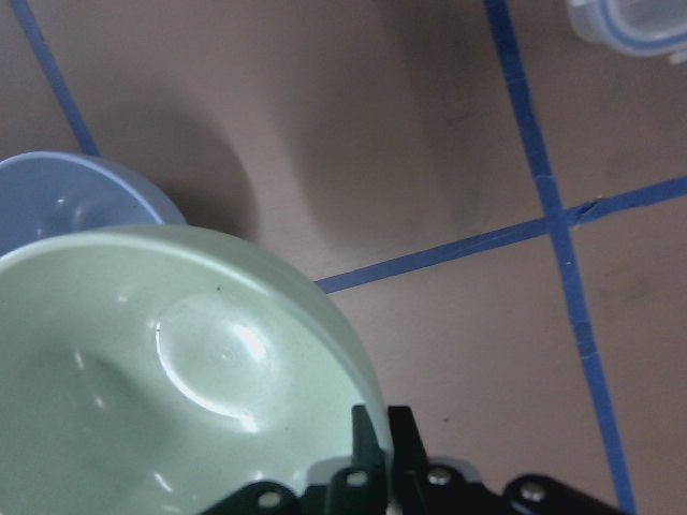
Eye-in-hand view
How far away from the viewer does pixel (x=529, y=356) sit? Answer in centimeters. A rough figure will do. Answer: 30
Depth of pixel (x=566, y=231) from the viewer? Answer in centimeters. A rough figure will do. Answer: 27
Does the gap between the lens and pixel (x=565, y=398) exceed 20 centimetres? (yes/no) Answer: yes
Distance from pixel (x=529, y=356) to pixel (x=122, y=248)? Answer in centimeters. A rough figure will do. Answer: 24
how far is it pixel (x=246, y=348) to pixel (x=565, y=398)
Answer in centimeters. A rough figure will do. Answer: 21
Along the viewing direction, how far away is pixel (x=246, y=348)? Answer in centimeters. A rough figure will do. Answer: 18
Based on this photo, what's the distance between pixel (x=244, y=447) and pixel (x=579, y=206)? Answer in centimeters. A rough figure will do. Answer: 20
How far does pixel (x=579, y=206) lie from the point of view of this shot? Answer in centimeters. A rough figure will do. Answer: 26
